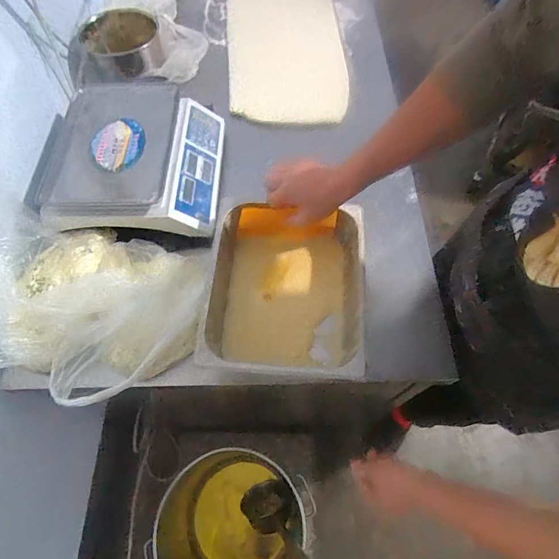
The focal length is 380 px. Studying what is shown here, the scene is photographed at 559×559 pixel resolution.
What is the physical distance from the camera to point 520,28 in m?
0.37

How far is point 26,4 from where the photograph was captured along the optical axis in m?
0.79

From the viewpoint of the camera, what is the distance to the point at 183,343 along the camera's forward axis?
25.71 inches

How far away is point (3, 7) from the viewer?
77.0cm

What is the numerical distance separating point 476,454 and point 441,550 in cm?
38.7

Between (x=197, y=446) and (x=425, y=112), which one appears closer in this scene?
(x=425, y=112)

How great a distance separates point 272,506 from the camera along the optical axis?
1162 mm

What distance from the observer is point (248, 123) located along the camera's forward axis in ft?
3.18

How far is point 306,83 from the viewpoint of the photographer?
148.7 centimetres

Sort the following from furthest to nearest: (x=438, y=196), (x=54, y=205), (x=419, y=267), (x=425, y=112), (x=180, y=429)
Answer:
(x=438, y=196)
(x=180, y=429)
(x=419, y=267)
(x=54, y=205)
(x=425, y=112)

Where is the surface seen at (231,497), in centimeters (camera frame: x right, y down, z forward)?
(-16.0, 73.1, 126.1)

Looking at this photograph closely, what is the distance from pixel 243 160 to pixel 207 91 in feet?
0.77

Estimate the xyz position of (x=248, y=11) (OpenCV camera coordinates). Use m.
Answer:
(-0.097, -0.847, 1.200)

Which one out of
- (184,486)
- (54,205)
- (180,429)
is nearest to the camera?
(54,205)

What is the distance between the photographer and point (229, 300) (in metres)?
0.71

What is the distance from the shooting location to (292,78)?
57.32 inches

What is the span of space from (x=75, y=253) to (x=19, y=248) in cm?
9.2

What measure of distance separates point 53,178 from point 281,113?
1.00m

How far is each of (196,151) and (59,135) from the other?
0.27 metres

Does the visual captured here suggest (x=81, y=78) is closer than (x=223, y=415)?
Yes

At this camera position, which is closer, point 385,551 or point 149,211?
point 149,211

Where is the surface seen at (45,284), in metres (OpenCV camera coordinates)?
(-0.428, 0.009, 0.692)

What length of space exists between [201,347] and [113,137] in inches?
19.68
